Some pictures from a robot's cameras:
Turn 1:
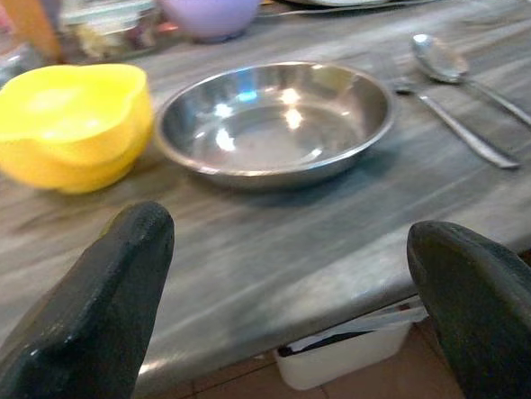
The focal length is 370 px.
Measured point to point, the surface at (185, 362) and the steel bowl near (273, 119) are 0.18 m apart.
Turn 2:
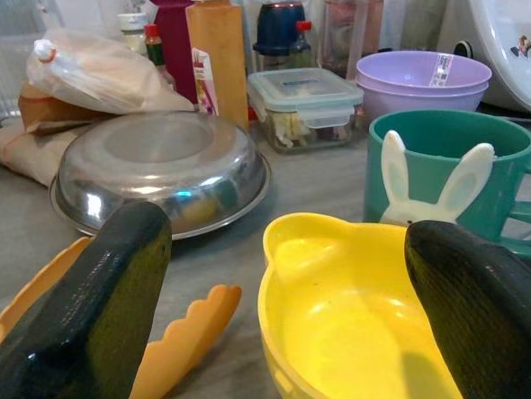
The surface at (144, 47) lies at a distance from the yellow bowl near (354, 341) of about 0.39 m.
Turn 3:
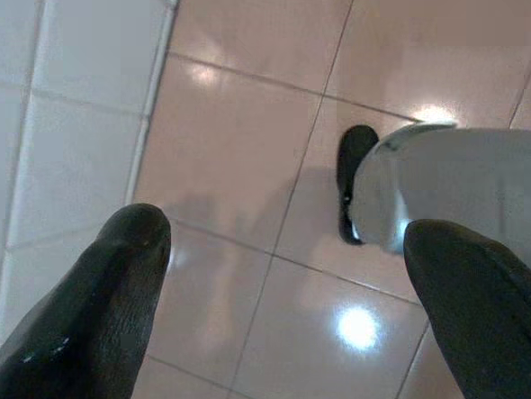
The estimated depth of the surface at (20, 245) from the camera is 0.46 m.
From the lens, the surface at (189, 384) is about 0.72 m away.
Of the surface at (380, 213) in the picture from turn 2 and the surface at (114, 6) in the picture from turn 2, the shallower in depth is the surface at (380, 213) in the picture from turn 2.
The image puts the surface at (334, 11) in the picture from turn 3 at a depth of 0.58 m.
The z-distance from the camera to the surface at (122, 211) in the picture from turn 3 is 0.09 m.
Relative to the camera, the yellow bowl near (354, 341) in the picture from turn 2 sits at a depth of 0.18 m.
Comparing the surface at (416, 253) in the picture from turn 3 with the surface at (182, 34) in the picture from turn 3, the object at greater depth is the surface at (182, 34) in the picture from turn 3.
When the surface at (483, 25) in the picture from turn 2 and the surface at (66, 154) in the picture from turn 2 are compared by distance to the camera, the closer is the surface at (66, 154) in the picture from turn 2.
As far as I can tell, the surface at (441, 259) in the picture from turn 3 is 0.09 m from the camera.
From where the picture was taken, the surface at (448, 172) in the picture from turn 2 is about 0.16 m away.
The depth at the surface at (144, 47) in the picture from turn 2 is 0.42 m.
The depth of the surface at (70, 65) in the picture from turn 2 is 0.30 m.
